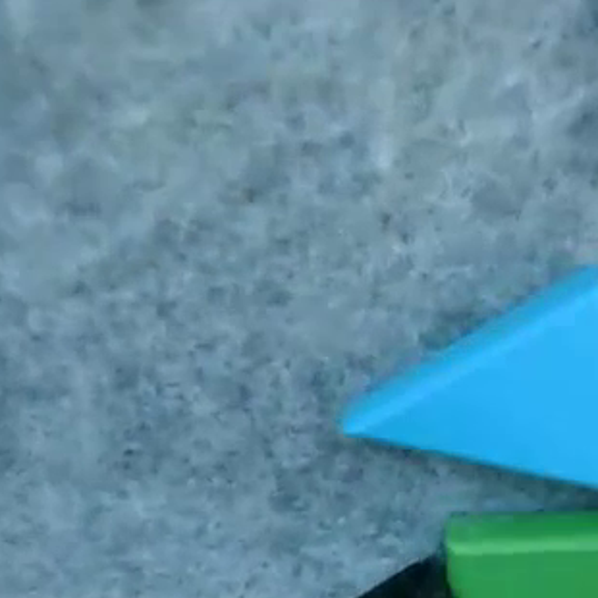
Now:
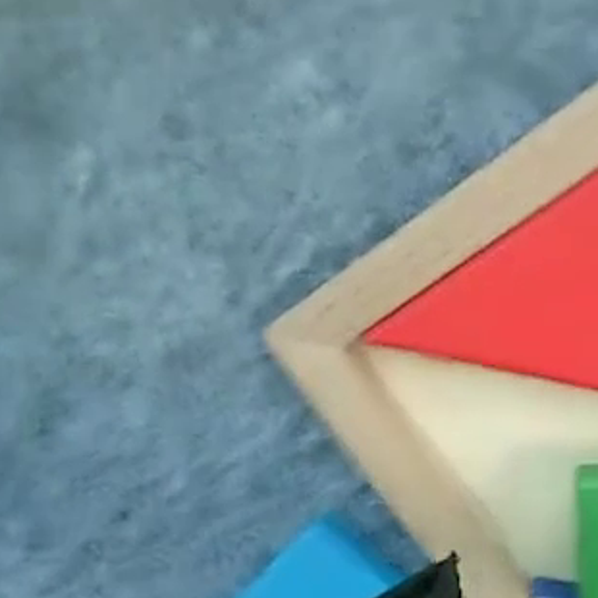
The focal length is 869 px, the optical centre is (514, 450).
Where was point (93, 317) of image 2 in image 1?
out of view
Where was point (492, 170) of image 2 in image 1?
out of view
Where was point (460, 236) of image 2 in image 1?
out of view
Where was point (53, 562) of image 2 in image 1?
[100, 243]
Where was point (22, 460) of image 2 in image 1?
[84, 45]
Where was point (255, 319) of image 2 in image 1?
out of view
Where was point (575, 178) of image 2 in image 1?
out of view
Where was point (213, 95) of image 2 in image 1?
out of view
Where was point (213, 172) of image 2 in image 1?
out of view
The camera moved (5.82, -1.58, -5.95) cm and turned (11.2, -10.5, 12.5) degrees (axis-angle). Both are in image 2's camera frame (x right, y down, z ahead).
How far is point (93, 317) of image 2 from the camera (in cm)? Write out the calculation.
Same point in image 1: out of view, so can't triangulate
Estimated depth ~ 15.2 cm
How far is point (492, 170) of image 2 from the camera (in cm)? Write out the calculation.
Same point in image 1: out of view, so can't triangulate
Estimated depth ~ 13.2 cm
